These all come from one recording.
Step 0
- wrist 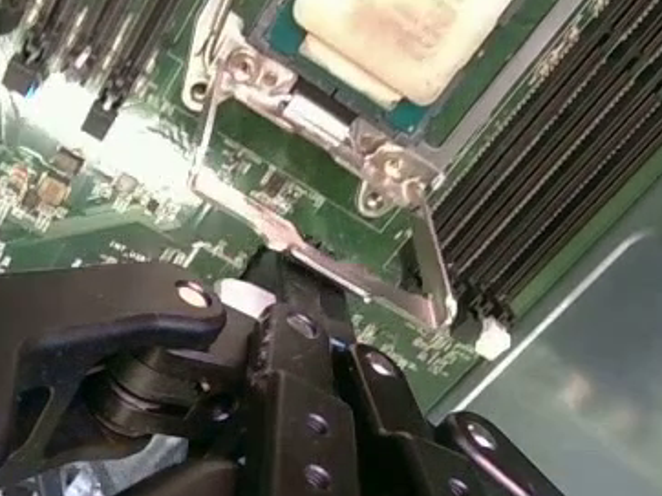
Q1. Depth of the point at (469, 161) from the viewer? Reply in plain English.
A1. I'd estimate 0.205 m.

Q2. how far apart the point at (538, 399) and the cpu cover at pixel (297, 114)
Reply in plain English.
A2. Just about 0.105 m.

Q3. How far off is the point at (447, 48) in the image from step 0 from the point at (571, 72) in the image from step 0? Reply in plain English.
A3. Estimated: 0.035 m.

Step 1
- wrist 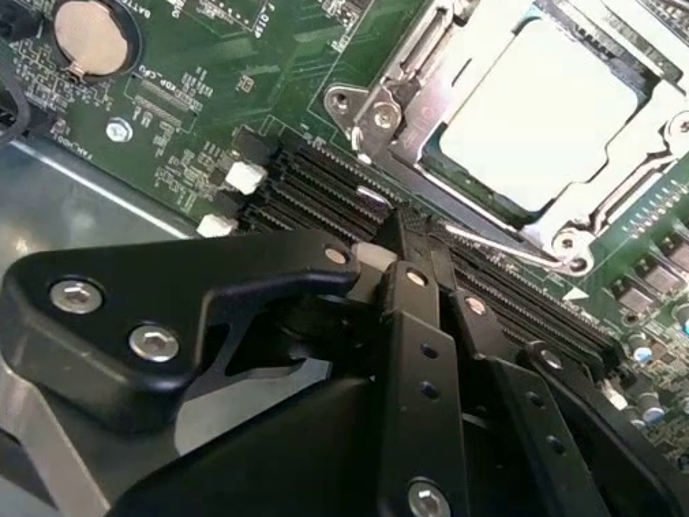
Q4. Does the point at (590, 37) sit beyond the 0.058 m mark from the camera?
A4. yes

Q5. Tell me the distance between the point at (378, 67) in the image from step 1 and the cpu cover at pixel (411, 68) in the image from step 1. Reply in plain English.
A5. Somewhere around 0.011 m.

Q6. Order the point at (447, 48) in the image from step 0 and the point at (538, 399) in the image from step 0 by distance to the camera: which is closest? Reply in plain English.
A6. Going with the point at (447, 48) in the image from step 0.

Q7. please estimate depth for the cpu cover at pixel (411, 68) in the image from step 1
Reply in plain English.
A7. Roughly 0.146 m from the viewpoint.

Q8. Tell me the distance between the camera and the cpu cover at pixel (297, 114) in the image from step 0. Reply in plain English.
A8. The depth is 0.187 m.

